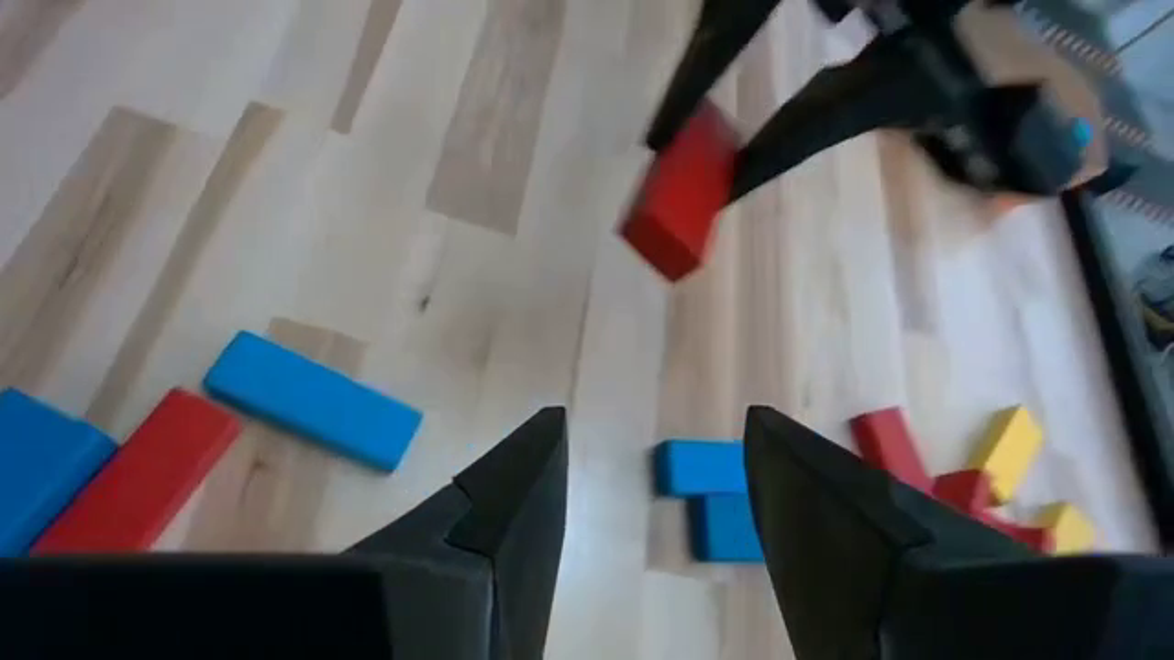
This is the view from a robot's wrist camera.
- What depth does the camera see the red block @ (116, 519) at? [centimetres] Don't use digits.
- eighteen centimetres
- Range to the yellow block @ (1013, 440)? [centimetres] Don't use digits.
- thirty-seven centimetres
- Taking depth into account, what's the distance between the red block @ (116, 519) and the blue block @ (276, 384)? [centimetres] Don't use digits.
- six centimetres
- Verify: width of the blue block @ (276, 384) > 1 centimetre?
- yes
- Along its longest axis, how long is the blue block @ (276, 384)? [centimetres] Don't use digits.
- seven centimetres
